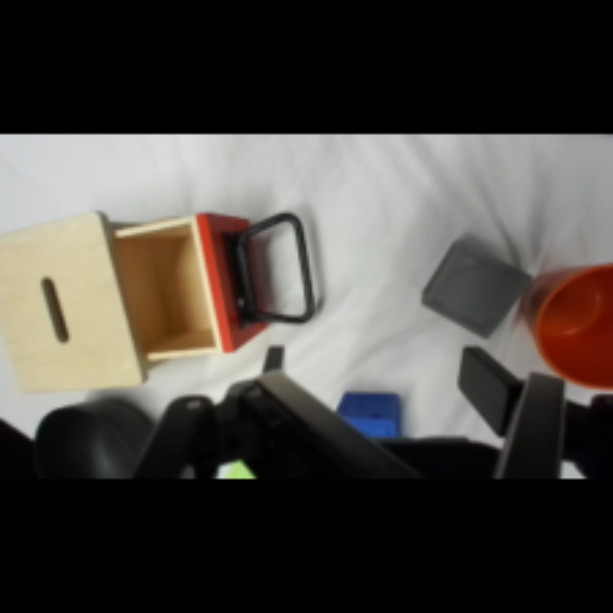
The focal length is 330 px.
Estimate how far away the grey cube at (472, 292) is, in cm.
25.6
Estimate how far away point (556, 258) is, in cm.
27.1
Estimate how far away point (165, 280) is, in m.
0.379
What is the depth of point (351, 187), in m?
0.307
